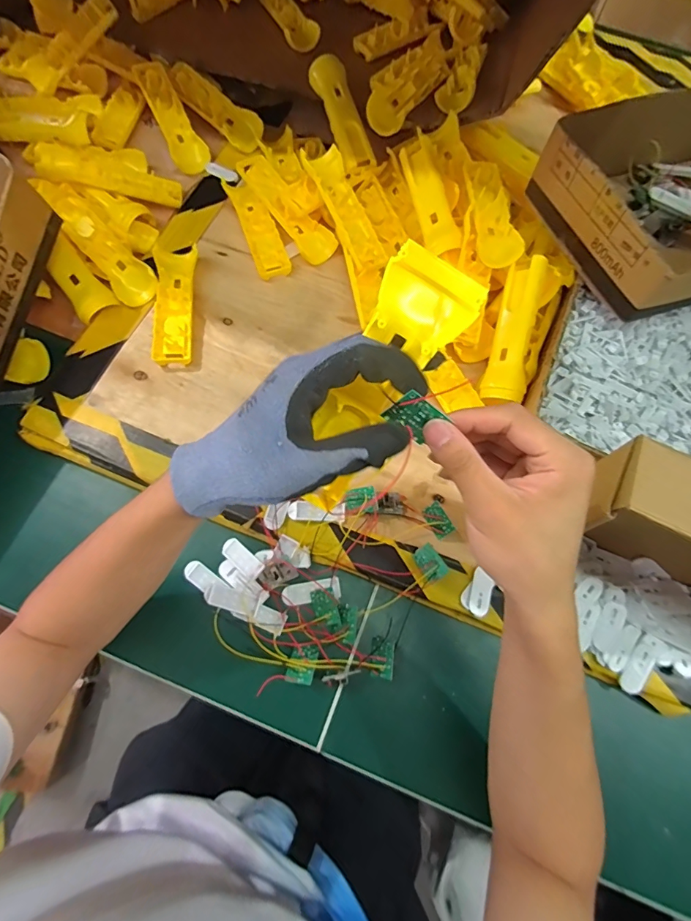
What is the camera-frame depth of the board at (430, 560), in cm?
43.3
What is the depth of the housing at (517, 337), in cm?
48.1
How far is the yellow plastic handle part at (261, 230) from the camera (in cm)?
56.9
